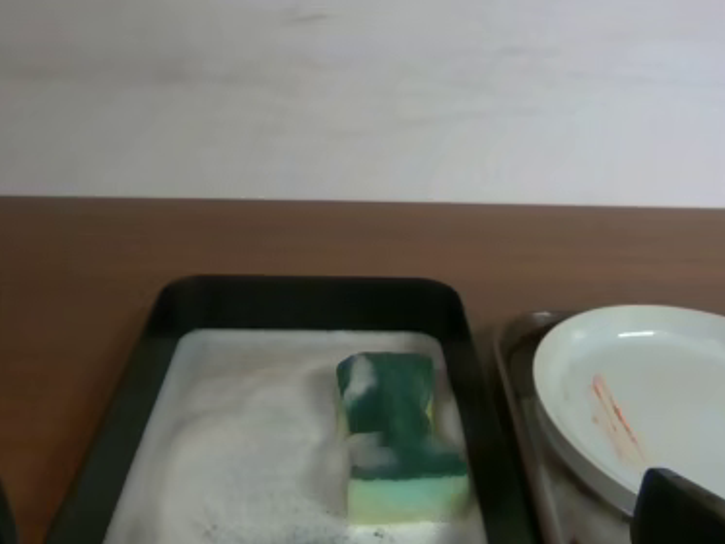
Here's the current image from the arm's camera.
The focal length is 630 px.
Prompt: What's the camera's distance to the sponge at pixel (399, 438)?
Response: Close to 29.9 centimeters.

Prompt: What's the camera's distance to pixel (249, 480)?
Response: Close to 31.0 centimeters.

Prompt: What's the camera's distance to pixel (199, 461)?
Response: Close to 31.8 centimeters.

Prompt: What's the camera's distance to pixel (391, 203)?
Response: Close to 63.0 centimeters.

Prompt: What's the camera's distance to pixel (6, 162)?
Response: Close to 61.3 centimeters.

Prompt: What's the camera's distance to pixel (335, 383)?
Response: Close to 37.8 centimeters.

